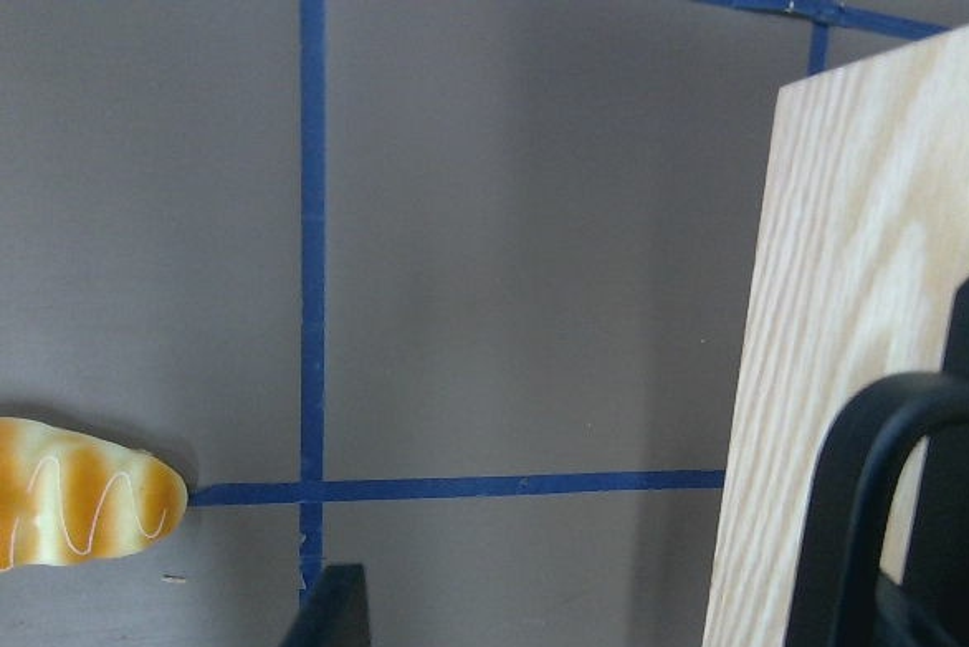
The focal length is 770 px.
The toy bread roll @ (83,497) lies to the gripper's left.
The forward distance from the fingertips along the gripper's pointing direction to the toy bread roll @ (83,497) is 10 cm.
